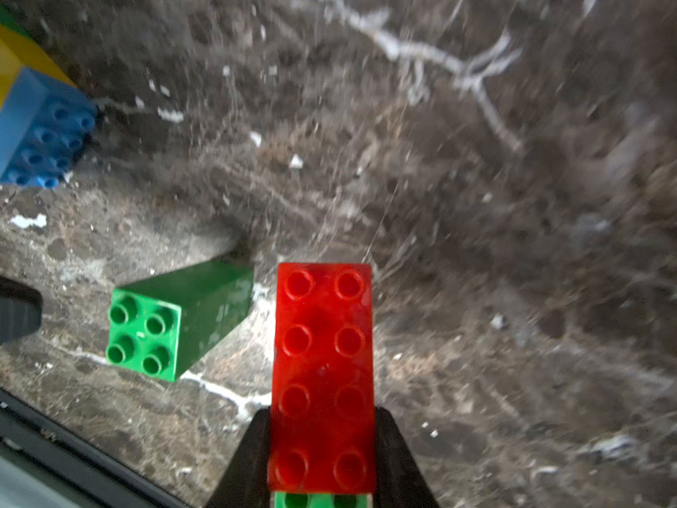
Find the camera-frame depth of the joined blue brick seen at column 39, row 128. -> 15.5 cm
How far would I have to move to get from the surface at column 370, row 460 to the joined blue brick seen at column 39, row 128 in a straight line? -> 23.2 cm
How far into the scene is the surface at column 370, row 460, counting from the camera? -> 8.0 cm
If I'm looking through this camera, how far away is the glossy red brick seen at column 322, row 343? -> 8.7 cm
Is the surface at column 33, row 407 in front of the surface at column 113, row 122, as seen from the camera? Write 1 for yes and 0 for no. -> 0
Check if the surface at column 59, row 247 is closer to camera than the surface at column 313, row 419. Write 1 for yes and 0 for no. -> 0
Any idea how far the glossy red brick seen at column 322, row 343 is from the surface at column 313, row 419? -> 2.0 cm
